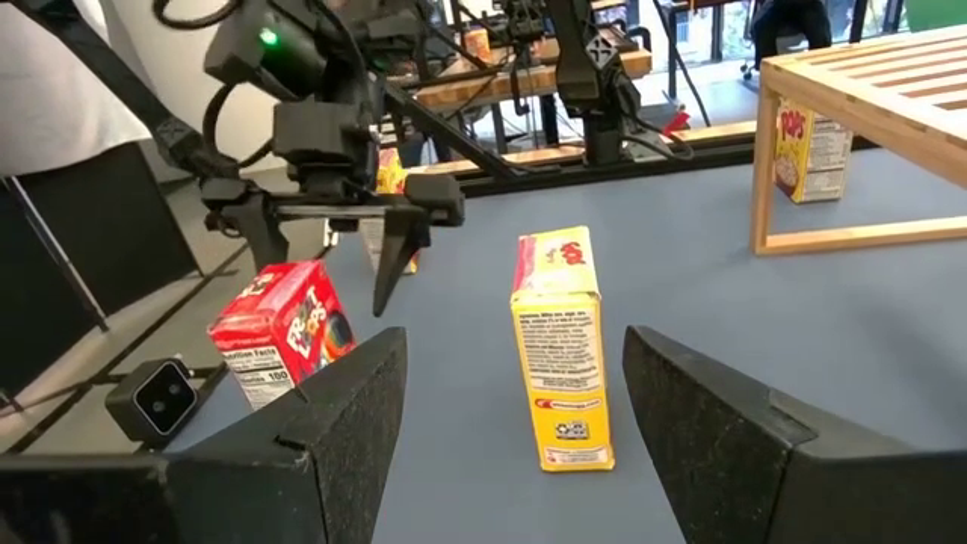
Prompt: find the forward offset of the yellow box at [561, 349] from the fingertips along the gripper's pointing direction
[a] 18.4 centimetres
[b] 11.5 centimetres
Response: [b]

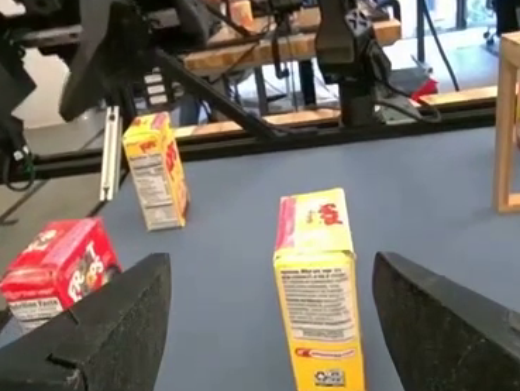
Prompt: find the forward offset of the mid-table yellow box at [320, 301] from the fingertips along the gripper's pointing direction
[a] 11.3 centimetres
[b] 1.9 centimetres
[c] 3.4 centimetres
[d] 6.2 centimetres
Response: [a]

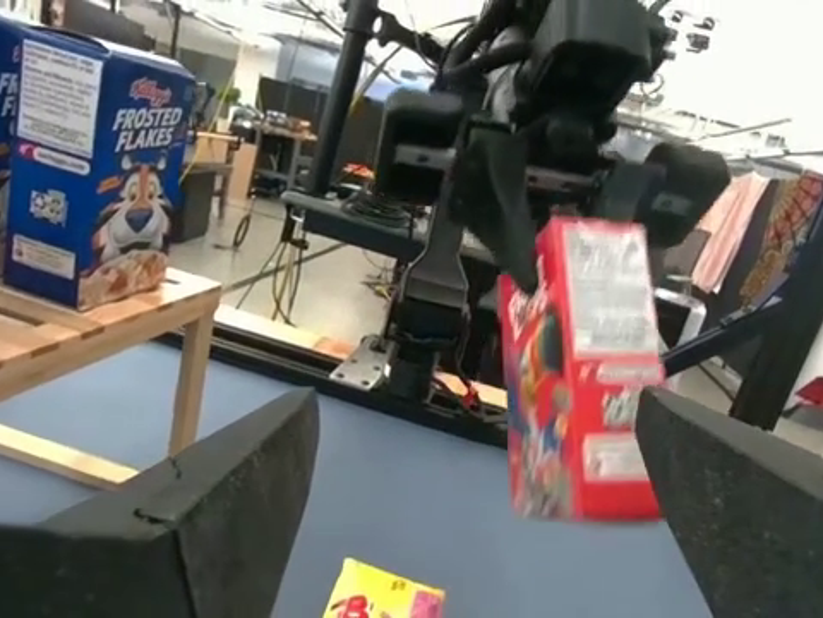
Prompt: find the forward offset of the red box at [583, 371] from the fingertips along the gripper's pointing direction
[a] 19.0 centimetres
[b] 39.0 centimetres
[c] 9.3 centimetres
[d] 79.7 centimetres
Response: [c]

